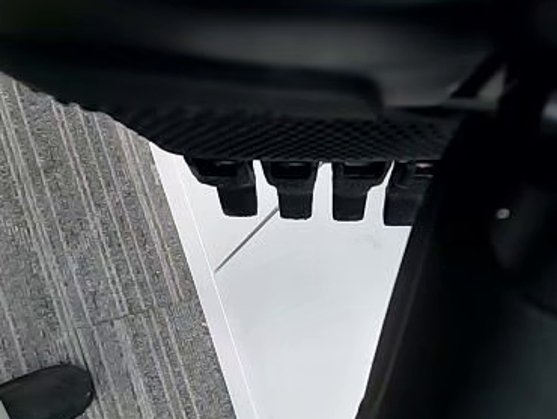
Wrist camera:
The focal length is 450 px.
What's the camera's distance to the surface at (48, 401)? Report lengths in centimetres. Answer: roughly 50.1 centimetres
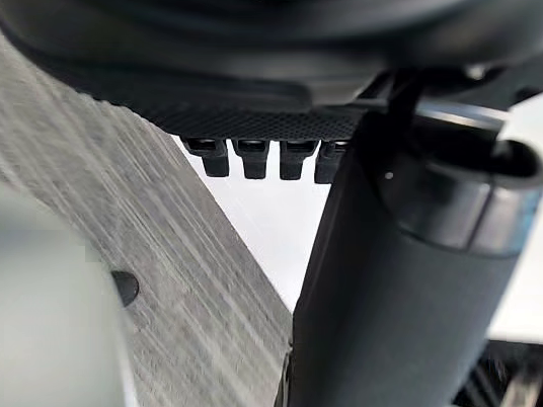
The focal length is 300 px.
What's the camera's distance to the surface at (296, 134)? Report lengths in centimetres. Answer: roughly 7.9 centimetres
